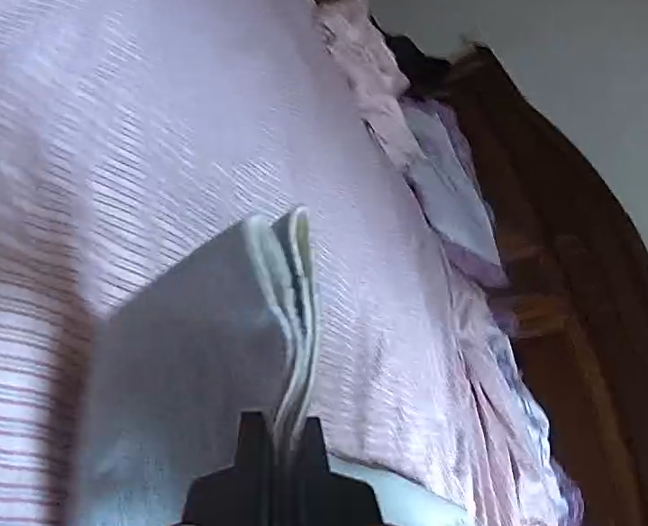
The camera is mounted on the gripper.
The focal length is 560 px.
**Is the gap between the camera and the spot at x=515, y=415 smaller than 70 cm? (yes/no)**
no

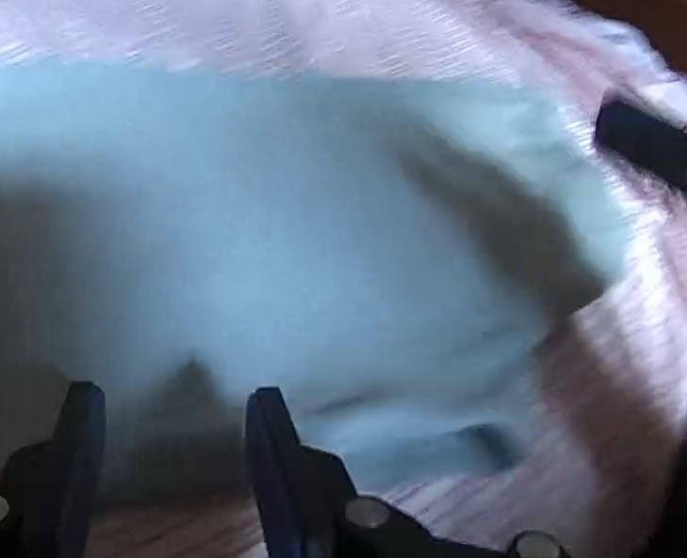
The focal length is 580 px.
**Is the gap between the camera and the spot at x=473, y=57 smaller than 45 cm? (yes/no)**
no

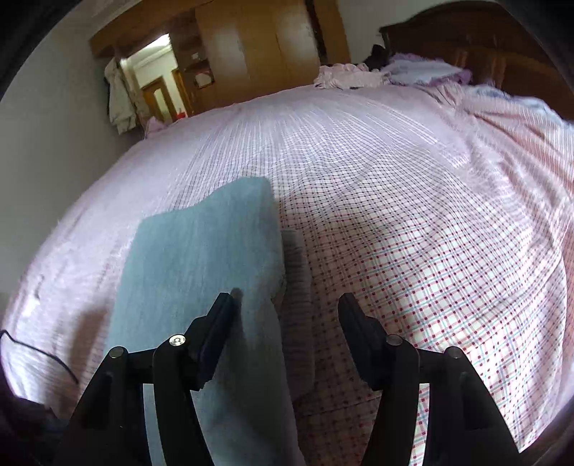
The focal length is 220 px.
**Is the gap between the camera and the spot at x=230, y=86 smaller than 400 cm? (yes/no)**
yes

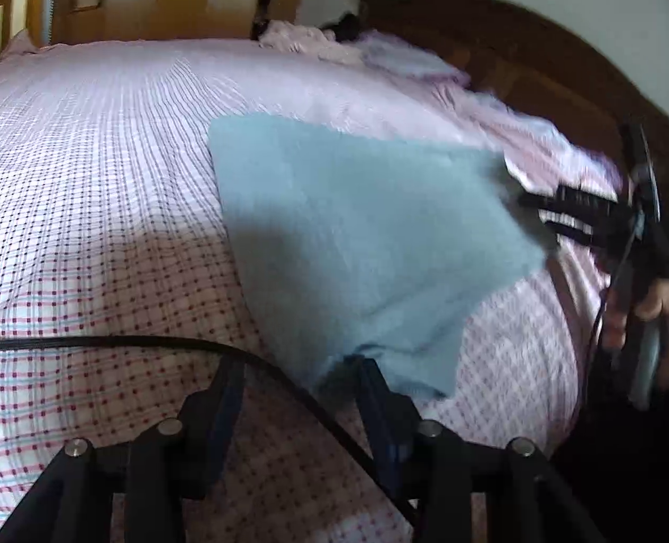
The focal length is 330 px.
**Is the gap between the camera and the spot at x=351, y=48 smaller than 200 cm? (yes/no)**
yes

